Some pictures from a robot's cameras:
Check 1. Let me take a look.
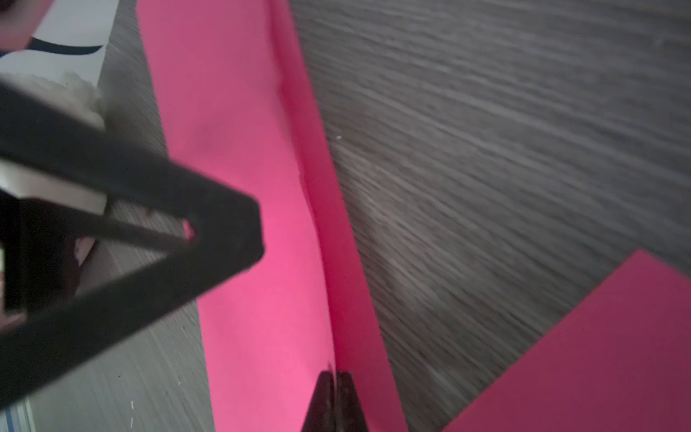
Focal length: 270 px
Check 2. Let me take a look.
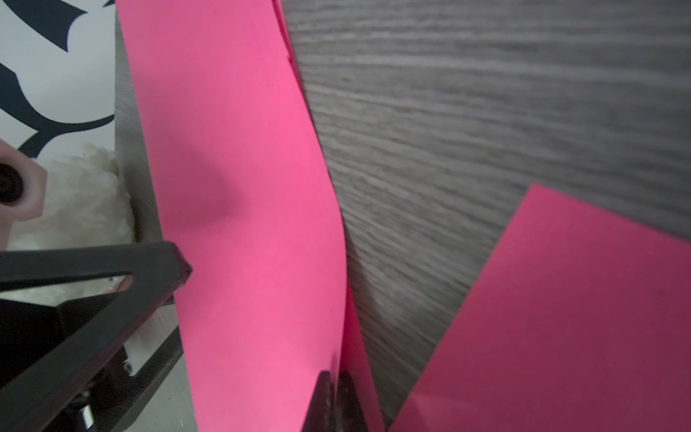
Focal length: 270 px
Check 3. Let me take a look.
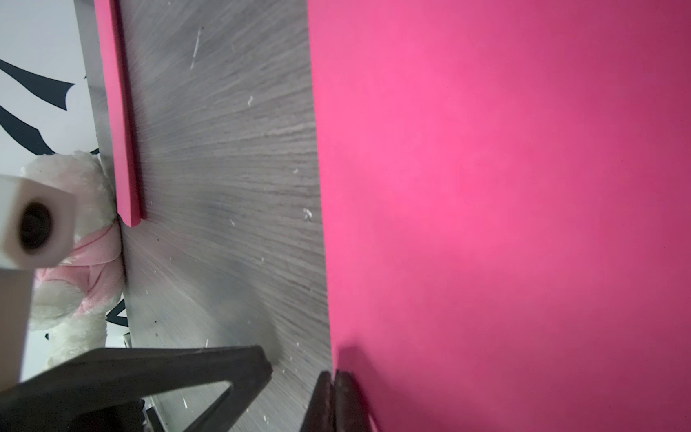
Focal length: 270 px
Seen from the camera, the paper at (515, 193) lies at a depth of five centimetres.
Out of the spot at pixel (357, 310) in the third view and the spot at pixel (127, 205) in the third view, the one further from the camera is the spot at pixel (127, 205) in the third view.
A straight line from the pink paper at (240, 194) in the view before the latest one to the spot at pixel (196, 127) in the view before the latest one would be four centimetres long.
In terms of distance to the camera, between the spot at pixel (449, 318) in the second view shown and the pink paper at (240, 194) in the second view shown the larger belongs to the pink paper at (240, 194) in the second view shown.
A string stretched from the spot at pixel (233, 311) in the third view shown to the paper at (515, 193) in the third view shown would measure fifteen centimetres.
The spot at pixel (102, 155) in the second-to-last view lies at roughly twenty-three centimetres from the camera.
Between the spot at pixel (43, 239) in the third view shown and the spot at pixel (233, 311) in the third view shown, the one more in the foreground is the spot at pixel (43, 239) in the third view shown.
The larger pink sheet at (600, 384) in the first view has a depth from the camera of seven centimetres.
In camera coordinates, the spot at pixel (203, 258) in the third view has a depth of seventeen centimetres.
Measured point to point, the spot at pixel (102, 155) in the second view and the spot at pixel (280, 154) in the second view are twenty-two centimetres apart.
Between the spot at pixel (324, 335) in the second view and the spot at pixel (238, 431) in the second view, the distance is eight centimetres.
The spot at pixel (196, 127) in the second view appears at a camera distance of thirteen centimetres.
